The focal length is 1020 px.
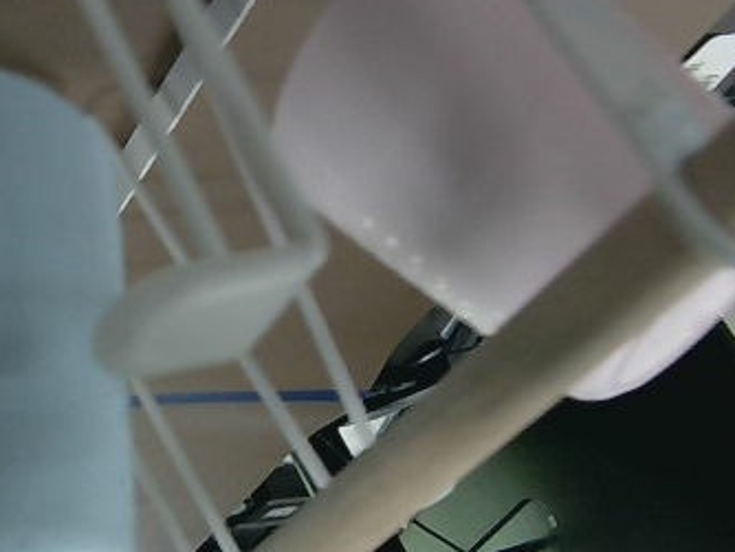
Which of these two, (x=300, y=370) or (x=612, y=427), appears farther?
(x=612, y=427)

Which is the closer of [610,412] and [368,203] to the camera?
[368,203]

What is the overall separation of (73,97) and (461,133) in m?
0.16

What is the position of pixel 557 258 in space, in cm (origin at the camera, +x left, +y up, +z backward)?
(-3.3, 0.3, -18.0)

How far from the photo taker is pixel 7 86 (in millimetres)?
168

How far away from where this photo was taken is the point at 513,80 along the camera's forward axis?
18.5 cm

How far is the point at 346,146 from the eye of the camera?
199mm

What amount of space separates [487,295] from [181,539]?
0.14 meters

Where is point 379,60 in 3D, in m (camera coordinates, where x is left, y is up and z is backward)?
(-0.002, 0.040, -0.190)

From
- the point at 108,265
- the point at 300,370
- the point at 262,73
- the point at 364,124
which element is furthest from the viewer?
the point at 300,370

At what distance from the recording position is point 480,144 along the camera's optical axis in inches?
7.22

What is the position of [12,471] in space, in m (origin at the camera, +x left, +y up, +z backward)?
(0.051, -0.028, -0.141)

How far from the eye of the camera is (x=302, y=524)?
0.564 ft

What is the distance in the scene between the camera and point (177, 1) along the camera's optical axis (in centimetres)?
15.0

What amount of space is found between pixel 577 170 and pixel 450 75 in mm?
28

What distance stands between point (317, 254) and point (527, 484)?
58.7 centimetres

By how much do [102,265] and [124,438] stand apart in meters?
0.03

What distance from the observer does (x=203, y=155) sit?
0.35 meters

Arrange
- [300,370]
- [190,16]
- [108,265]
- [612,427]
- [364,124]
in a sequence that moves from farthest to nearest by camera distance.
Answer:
[612,427] → [300,370] → [364,124] → [108,265] → [190,16]

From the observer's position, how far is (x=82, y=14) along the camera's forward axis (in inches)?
10.85

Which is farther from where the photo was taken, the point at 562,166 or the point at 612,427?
the point at 612,427

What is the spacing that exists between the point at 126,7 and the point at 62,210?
13.4cm

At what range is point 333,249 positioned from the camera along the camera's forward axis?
45.3cm
